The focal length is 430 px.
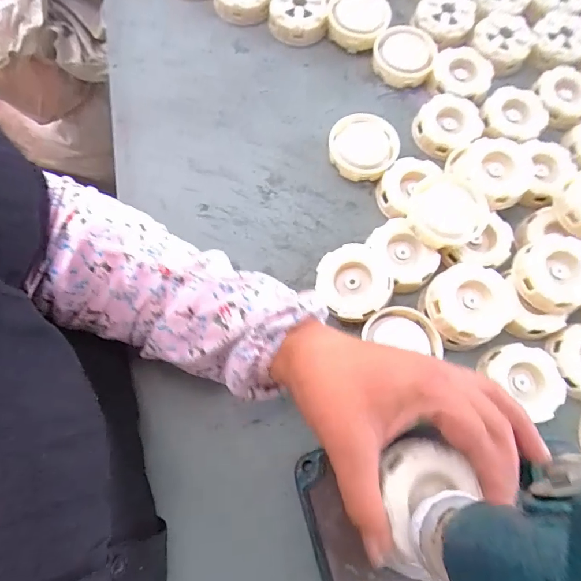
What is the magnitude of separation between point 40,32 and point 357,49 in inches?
14.78

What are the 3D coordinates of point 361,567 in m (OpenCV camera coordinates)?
(0.047, 0.181, 0.279)

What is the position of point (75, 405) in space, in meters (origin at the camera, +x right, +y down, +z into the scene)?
(-0.107, 0.057, 0.212)

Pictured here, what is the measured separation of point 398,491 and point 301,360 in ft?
0.296

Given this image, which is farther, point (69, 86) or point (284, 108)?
point (69, 86)

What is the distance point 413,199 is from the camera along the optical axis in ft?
1.230

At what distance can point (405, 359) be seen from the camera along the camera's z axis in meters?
0.242

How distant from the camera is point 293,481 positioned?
0.324 meters

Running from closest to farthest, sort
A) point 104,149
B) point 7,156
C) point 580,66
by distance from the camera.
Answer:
point 7,156 < point 580,66 < point 104,149

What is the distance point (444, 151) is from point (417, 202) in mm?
76

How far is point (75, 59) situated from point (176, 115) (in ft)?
0.802

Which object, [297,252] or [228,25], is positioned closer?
[297,252]

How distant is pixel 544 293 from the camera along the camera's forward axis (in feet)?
1.143

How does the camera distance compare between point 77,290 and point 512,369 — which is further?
point 512,369

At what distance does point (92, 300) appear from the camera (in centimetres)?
27.6

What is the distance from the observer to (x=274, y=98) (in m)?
0.423

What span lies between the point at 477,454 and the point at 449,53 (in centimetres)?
40.1

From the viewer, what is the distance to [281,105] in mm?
420

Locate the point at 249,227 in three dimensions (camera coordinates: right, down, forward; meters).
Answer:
(-0.037, -0.057, 0.386)

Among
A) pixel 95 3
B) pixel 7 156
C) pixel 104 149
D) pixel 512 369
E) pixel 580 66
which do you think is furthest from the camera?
pixel 104 149

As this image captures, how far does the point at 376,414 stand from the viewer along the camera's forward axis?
234mm

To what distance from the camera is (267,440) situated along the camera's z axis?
33.0 cm
